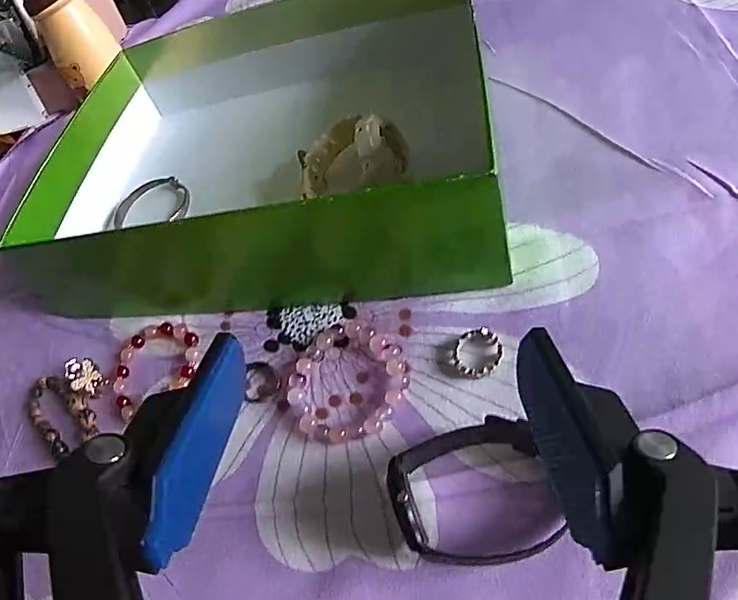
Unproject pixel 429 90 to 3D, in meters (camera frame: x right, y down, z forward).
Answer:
(0.040, -0.136, 0.334)

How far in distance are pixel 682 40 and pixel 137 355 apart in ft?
1.330

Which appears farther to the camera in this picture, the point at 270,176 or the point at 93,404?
the point at 270,176

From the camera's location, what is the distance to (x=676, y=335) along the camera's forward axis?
0.205m

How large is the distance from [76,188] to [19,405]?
0.493 ft

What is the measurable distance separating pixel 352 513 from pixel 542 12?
367 millimetres

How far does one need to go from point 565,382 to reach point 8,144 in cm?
61.5

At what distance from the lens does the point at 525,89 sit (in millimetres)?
315

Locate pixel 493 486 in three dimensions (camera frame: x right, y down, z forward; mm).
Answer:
(47, 74, 199)

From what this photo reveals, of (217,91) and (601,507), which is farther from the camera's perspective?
(217,91)

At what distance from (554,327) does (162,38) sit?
1.118ft

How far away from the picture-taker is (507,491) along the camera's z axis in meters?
0.196

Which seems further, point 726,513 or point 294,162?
point 294,162

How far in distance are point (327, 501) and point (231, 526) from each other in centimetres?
4.6

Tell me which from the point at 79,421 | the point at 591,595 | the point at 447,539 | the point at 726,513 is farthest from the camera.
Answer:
the point at 79,421

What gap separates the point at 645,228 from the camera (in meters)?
0.237

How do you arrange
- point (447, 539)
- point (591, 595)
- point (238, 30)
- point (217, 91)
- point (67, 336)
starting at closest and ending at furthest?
point (591, 595), point (447, 539), point (67, 336), point (238, 30), point (217, 91)

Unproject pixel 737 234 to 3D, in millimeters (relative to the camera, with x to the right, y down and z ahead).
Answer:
(177, -24, 217)

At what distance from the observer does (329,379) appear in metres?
0.247

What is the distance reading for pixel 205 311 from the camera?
28.3 centimetres

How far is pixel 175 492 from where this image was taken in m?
0.079

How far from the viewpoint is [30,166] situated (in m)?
0.459

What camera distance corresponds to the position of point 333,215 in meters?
0.208
